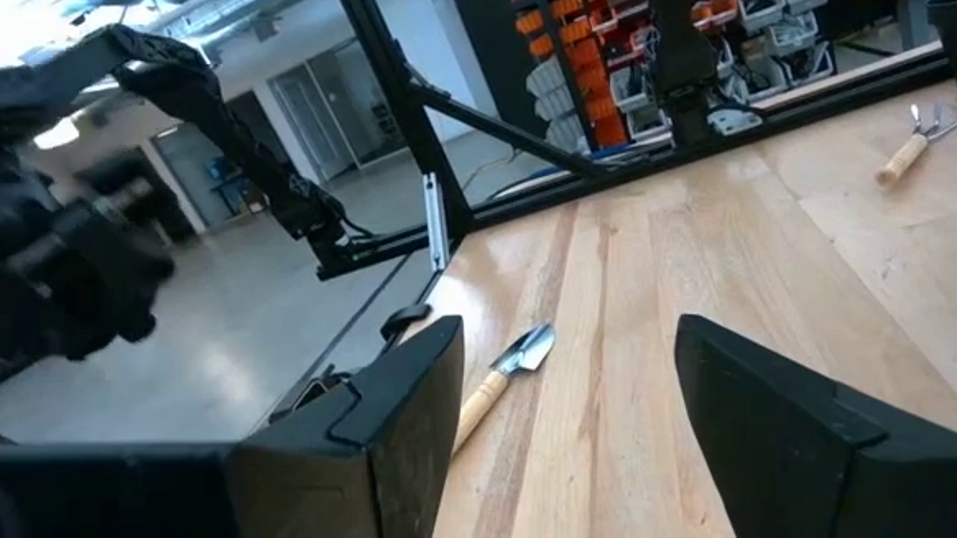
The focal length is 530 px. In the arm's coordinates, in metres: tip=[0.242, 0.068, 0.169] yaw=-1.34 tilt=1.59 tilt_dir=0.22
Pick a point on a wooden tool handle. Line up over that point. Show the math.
Wooden tool handle: at (477, 405)
Where the gripper would land: below the image
Error right in the image: about -0.113 m
Error up in the image: about 0.236 m
Image right, in the arm's axes = (cos(yaw), sin(yaw)) = (cos(-1.34), sin(-1.34)) = (0.229, -0.973)
Image up, in the arm's axes = (-sin(yaw), cos(yaw)) = (0.973, 0.229)
Move = error right * image right + error up * image up = -0.113 * (0.229, -0.973) + 0.236 * (0.973, 0.229) = (0.204, 0.164) m
Goal = tip + move = (0.242, 0.068) + (0.204, 0.164) = (0.446, 0.232) m
Distance to move = sqrt(0.204^2 + 0.164^2) = 0.262 m
Lined up to begin with (within 0.02 m)? 0.262 >= 0.02, so no
